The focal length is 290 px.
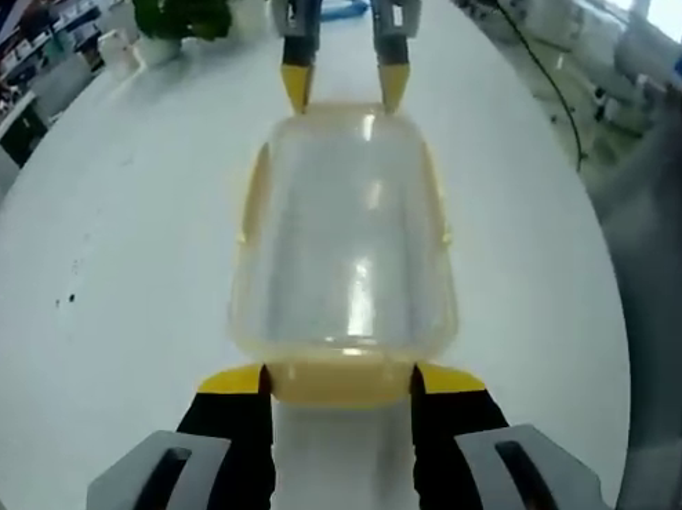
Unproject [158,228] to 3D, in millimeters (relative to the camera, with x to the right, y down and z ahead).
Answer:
(-193, -25, 265)

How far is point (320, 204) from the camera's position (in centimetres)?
23.2

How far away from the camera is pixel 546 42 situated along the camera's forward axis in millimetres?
1976

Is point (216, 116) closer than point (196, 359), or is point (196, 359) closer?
point (196, 359)

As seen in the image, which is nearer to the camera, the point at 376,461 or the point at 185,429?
the point at 185,429

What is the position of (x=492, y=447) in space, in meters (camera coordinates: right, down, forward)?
(0.036, 0.047, 0.052)

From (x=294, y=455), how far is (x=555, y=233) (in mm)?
296

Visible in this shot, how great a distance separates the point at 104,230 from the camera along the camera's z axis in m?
0.271

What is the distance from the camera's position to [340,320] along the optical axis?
199mm

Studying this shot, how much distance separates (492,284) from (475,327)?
0.130ft

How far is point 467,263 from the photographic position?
0.744 ft

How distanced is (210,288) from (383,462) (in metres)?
0.193

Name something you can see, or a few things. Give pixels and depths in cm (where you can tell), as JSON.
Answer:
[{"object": "clear container", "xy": [344, 250]}, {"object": "white table", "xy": [95, 257], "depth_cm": 25.5}]

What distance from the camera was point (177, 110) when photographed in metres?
0.370

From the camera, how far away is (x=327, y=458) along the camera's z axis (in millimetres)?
167

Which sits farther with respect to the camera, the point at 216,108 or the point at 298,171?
the point at 216,108

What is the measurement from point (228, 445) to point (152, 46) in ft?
2.475

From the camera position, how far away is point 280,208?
9.23 inches
